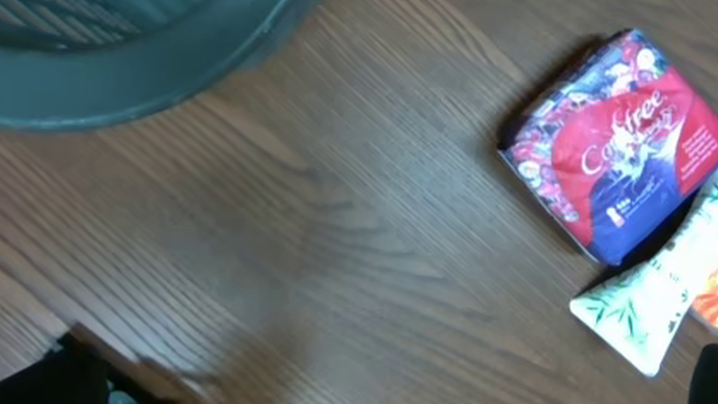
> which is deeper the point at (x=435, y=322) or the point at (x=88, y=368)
point at (x=435, y=322)
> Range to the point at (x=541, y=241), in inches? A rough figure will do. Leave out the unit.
17
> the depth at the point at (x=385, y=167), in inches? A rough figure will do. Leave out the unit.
16
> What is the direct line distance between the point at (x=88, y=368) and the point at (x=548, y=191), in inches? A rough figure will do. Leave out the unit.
13
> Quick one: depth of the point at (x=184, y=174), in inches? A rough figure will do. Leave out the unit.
16
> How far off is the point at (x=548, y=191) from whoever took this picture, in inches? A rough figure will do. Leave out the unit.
15
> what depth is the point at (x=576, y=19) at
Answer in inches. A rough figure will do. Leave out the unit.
16
